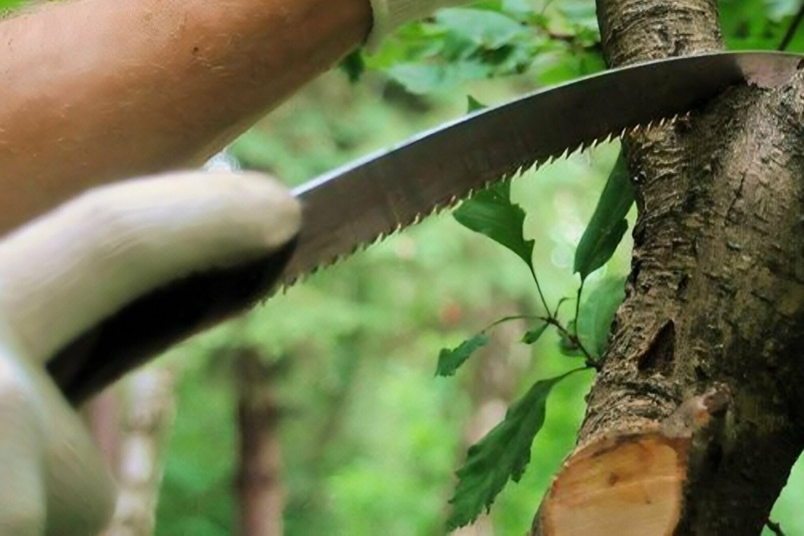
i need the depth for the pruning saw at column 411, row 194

73.4 centimetres

